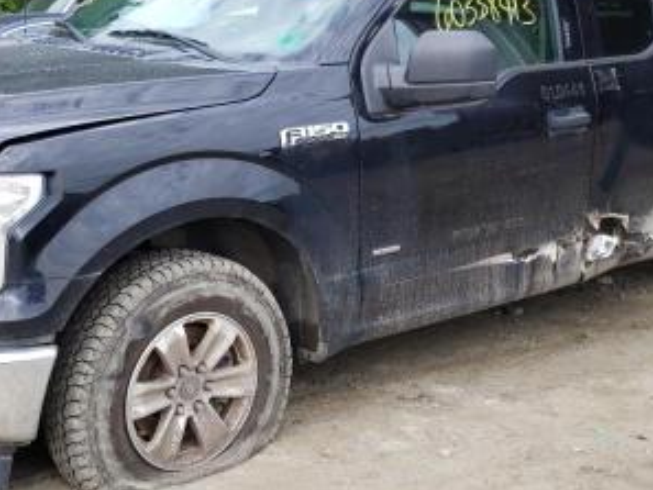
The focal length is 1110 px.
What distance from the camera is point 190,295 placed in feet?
10.8

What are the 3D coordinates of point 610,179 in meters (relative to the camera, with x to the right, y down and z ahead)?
(1.15, -0.27, 4.60)

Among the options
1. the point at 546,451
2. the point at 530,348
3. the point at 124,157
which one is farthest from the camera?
the point at 530,348

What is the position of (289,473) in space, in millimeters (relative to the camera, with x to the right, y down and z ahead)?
(-120, 727, 3569)

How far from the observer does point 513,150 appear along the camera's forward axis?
414cm

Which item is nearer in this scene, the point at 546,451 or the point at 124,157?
the point at 124,157

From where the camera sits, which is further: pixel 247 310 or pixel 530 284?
pixel 530 284

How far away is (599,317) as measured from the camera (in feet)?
17.8

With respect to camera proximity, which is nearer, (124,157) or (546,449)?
(124,157)

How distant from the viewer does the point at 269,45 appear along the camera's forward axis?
3.76 meters

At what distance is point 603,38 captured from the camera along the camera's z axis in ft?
15.1

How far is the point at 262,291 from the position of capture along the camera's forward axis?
3502mm

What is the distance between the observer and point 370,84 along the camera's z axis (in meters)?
3.70

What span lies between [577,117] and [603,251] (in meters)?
0.63

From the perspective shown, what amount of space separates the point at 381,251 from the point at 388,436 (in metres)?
0.65

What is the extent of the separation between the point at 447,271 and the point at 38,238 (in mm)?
1592

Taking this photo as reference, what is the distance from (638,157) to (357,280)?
5.30ft

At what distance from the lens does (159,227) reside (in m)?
3.21

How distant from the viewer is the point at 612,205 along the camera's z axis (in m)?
4.65

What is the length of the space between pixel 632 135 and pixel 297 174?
179 cm

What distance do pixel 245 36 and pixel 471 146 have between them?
2.93 feet

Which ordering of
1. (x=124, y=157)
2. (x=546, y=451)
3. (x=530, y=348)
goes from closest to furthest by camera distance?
(x=124, y=157)
(x=546, y=451)
(x=530, y=348)

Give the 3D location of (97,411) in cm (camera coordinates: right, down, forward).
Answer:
(-66, 48, 319)
